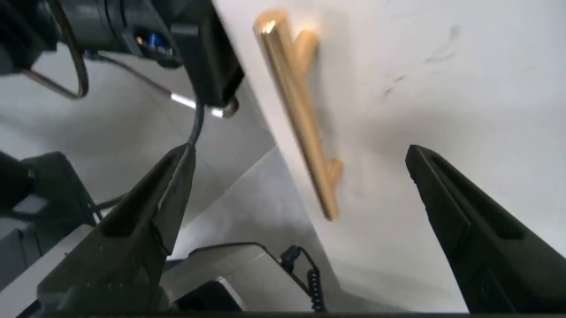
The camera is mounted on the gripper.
**Question:** Depth to the spot at pixel [212, 189], please. Measure in centimetres.
**Answer:** about 90.9 cm

**Question:** Say the depth of the spot at pixel [267, 223]. Measure in centimetres.
**Answer:** about 85.3 cm

**Question:** From the camera's viewpoint, is the spot at pixel [196, 204] closer in than the spot at pixel [103, 138]?
**Answer:** no

**Question:** What distance is the spot at pixel [270, 197] from the camera at? Measure in centimetres.
**Answer:** about 89.2 cm

**Question:** Distance between the spot at pixel [267, 223] and the spot at pixel [213, 208] please
Measure in centimetres.
**Answer:** about 20.5 cm

**Question:** depth from camera for the spot at pixel [213, 208]
Measure in centimetres.
**Answer:** about 94.5 cm

**Question:** Guess how far the spot at pixel [269, 211] is from the lens. Measure in centimetres.
**Answer:** about 87.0 cm

